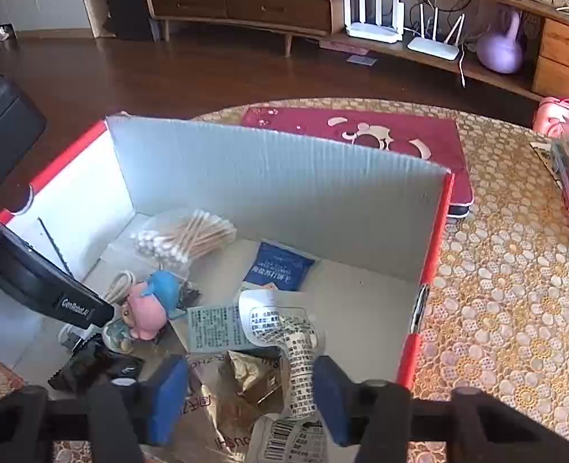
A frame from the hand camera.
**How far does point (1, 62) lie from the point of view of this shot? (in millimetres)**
Looks like 2710 millimetres.

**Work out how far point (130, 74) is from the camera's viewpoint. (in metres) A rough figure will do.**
Roughly 1.97 metres.

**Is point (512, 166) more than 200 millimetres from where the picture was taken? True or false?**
True

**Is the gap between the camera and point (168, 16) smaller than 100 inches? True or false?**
True

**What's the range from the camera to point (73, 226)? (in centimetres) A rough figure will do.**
31 centimetres from the camera.

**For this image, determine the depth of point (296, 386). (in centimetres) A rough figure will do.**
Close to 21 centimetres.

